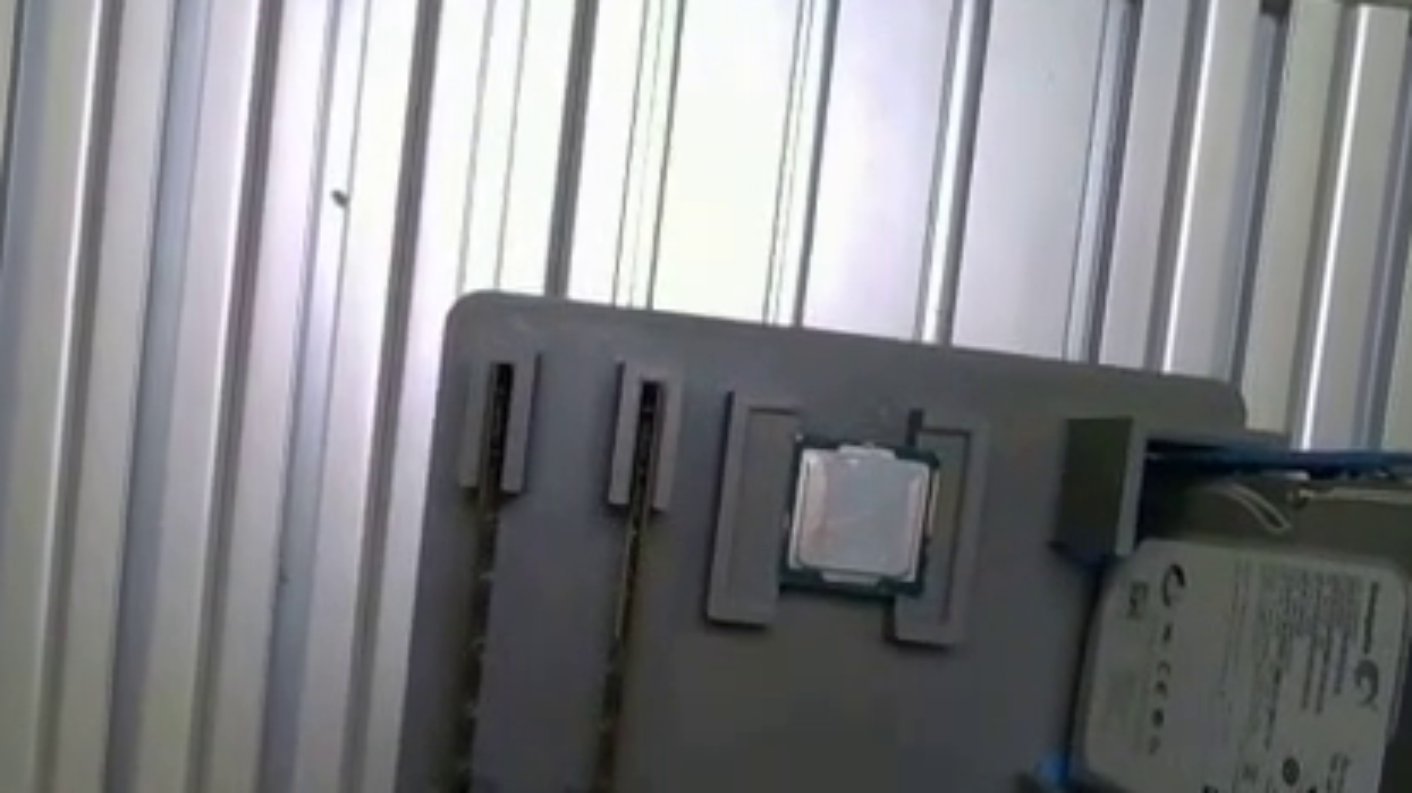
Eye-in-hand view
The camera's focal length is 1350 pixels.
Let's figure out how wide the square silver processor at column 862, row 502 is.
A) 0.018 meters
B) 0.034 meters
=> B)
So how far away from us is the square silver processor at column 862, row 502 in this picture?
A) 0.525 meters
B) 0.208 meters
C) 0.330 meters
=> C)
